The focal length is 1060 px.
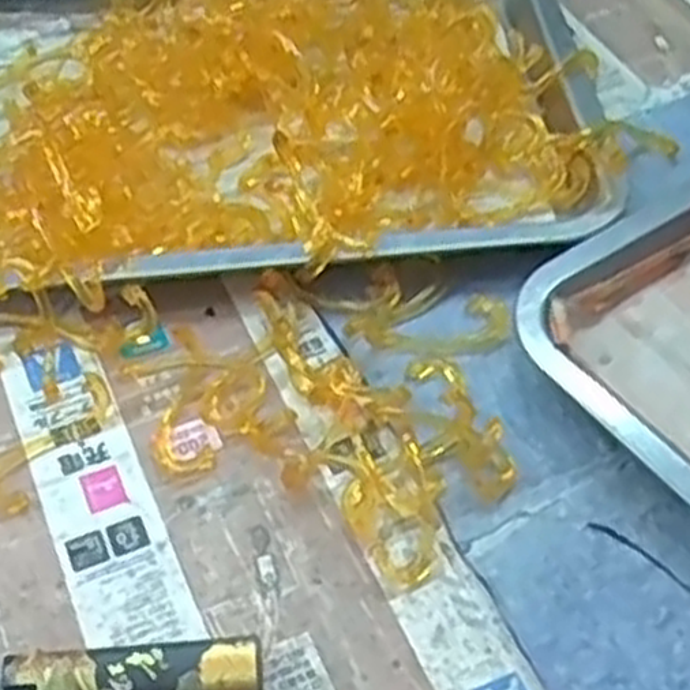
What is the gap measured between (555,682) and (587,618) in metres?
0.03

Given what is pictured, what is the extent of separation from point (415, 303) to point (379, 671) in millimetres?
153

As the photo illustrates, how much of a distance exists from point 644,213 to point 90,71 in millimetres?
258

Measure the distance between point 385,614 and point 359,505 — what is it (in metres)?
0.04

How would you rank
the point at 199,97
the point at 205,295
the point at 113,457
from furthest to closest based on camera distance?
the point at 199,97
the point at 205,295
the point at 113,457

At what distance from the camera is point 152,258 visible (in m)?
0.42

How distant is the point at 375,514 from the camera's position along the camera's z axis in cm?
36.2

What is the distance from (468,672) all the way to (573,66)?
0.935 feet

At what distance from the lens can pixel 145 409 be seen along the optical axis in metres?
0.40

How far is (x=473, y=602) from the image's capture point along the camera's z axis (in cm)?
34.5

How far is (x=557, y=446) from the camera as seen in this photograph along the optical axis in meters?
0.38

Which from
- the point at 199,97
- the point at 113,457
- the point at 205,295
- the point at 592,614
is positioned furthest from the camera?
the point at 199,97

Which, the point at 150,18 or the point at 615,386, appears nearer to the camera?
the point at 615,386

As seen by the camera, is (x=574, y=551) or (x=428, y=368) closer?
(x=574, y=551)

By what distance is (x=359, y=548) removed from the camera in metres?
0.36

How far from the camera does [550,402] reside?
393 millimetres

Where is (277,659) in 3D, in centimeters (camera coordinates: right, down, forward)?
(-2.2, 10.1, 33.4)

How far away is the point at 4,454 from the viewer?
1.239 feet

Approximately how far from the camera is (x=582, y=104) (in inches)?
18.72

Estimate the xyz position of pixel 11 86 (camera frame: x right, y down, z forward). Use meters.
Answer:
(-0.159, -0.123, 0.503)

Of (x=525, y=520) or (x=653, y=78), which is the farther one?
(x=653, y=78)

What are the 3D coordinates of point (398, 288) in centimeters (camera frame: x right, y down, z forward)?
(2.1, -2.2, 42.4)

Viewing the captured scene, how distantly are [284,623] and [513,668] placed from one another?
2.92 inches
